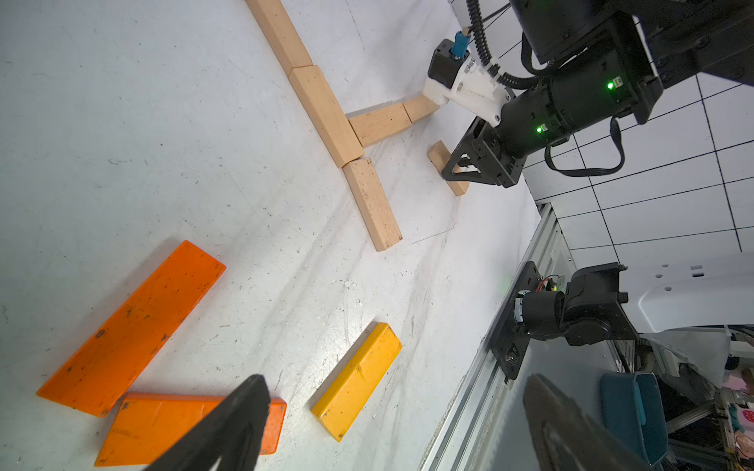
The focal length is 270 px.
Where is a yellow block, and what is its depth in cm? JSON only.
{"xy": [336, 411], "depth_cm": 20.6}
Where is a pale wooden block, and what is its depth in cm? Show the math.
Pixel: (359, 172)
Edge pixels: (355, 160), (390, 246)
Apparent size = sqrt((390 - 355)^2 + (246 - 160)^2) = 93 px
Real size: about 8.9 cm
Depth = focal length * real size / apparent size = 270 * 8.9 / 93 = 25.8 cm
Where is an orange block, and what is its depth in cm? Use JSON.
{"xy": [98, 373], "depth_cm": 13.4}
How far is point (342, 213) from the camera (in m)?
0.260
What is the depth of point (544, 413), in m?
0.081
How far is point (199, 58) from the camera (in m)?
0.201
